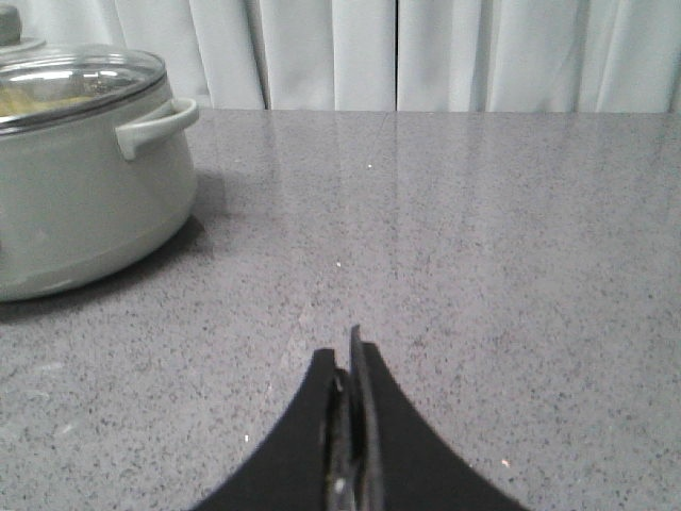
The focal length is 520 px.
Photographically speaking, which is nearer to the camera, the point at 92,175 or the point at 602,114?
the point at 92,175

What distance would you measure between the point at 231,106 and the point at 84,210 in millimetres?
478

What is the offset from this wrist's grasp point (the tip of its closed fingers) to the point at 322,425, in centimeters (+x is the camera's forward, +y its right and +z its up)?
(-3.5, -0.5, 0.4)

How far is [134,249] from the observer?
403mm

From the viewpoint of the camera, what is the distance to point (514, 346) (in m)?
0.33

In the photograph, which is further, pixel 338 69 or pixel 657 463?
pixel 338 69

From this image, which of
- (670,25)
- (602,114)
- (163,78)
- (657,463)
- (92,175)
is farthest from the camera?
(602,114)

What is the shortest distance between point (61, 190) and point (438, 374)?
0.27 meters

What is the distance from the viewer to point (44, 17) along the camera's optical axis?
797 mm

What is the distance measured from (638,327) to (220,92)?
650 millimetres

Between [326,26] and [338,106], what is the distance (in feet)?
0.36

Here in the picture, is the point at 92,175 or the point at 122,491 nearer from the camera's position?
the point at 122,491

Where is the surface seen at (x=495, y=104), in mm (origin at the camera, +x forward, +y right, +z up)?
(725, 218, 190)

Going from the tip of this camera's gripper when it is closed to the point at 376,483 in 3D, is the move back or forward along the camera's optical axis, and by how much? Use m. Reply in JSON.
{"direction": "back", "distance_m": 0.049}

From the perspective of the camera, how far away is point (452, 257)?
42.3 cm

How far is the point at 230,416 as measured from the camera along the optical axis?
0.29m

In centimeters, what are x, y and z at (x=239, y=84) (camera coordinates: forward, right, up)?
(78.2, -14.5, 23.6)

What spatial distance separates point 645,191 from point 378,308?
1.022 feet

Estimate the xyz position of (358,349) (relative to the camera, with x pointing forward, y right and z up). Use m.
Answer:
(0.112, 0.004, -0.023)

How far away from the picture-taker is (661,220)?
0.46 meters

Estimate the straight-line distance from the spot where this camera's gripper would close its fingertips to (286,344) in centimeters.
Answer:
23.2

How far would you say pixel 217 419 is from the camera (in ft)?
0.96

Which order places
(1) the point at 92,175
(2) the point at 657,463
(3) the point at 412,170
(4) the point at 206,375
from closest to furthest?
1. (2) the point at 657,463
2. (4) the point at 206,375
3. (1) the point at 92,175
4. (3) the point at 412,170

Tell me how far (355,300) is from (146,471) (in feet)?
0.57

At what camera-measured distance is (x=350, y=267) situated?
417 mm

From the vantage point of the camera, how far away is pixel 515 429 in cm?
27.7

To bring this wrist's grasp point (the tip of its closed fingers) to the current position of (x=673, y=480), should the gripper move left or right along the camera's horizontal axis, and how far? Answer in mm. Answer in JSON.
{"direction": "right", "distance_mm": 155}
